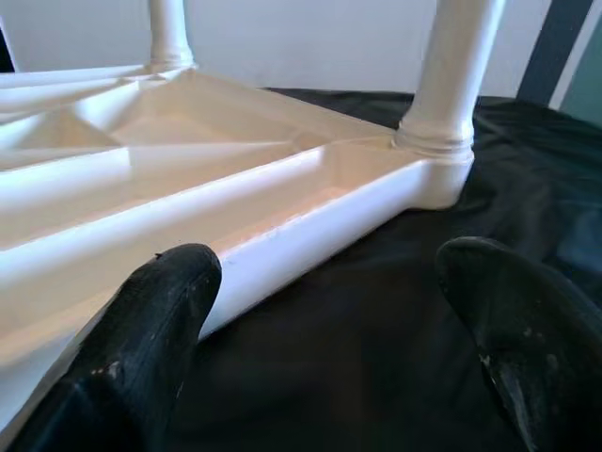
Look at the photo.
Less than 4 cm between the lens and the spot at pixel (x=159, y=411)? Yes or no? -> No.
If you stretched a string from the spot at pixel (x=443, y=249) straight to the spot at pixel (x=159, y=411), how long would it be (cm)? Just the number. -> 7.3
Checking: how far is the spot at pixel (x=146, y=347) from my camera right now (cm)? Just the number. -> 6.2
